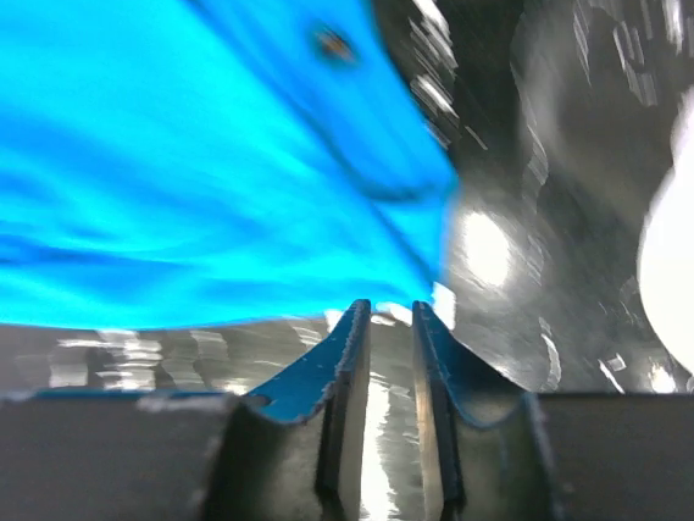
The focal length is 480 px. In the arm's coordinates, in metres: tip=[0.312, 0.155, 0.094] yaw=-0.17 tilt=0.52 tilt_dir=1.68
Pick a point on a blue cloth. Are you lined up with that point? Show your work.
Blue cloth: pixel (201, 172)
Going straight down, the gripper lands at: (417, 232)
Gap right in the image ≈ -0.100 m
Gap up in the image ≈ 0.026 m
Image right, in the arm's axes = (cos(yaw), sin(yaw)) = (cos(-0.17), sin(-0.17)) = (0.986, -0.169)
Image up, in the arm's axes = (-sin(yaw), cos(yaw)) = (0.169, 0.986)
Move = gap right × image right + gap up × image up = -0.100 × (0.986, -0.169) + 0.026 × (0.169, 0.986) = (-0.094, 0.043) m
New position = tip + move = (0.312, 0.155) + (-0.094, 0.043) = (0.218, 0.198) m
Length of the move = √((-0.094)² + 0.043²) = 0.103 m
Lined up (within 0.02 m)? 0.103 ≥ 0.02, so no
